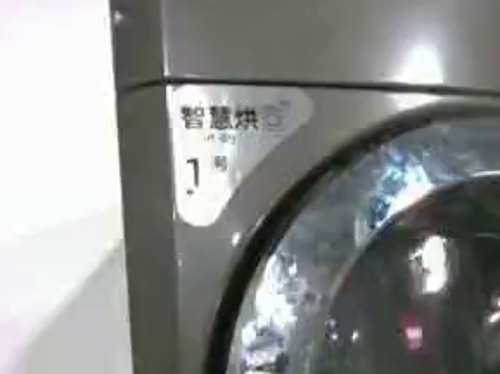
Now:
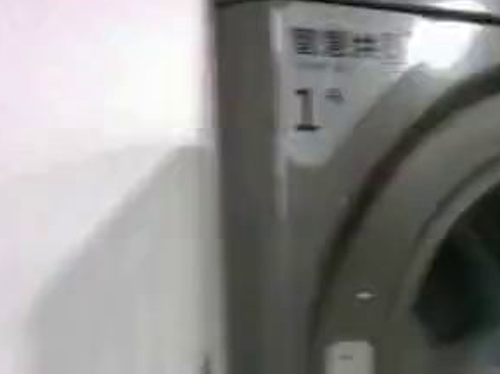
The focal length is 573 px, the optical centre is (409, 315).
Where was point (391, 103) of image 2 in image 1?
[274, 164]
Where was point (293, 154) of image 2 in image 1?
[185, 215]
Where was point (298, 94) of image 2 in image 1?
[189, 163]
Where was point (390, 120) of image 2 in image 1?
[273, 180]
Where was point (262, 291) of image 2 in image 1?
[163, 337]
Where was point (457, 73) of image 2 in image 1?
[335, 134]
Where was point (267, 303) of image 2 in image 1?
[168, 347]
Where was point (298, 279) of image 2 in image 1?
[194, 324]
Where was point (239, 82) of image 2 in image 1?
[139, 156]
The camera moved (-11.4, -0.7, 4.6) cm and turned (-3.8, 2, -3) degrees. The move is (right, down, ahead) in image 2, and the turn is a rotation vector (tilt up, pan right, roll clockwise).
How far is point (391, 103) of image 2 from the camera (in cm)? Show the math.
Same point in image 1: (274, 164)
Lens distortion: small
With the camera's turn undone = (274, 164) rotated by (3.8, -2, 3) degrees = (259, 113)
Shift in x = 259 - 391 = -132 px
Pixels from centre = 259 - 409 = -150 px
Depth = (focal length · move right - pixels from centre · move ahead) / shift = (573 · (-11.4) - (-150) · 4.6) / (-132) = (-6532.2 - (-690)) / (-132) = -5842.2 / (-132) = 44.3 cm
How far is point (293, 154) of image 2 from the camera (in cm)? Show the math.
Same point in image 1: (185, 215)
Lens distortion: small
With the camera's turn undone = (185, 215) rotated by (3.8, -2, 3) degrees = (165, 161)
Shift in x = 165 - 293 = -128 px
Pixels from centre = 165 - 409 = -244 px
Depth = (focal length · move right - pixels from centre · move ahead) / shift = (573 · (-11.4) - (-244) · 4.6) / (-128) = (-6532.2 - (-1122.4)) / (-128) = -5409.8 / (-128) = 42.3 cm
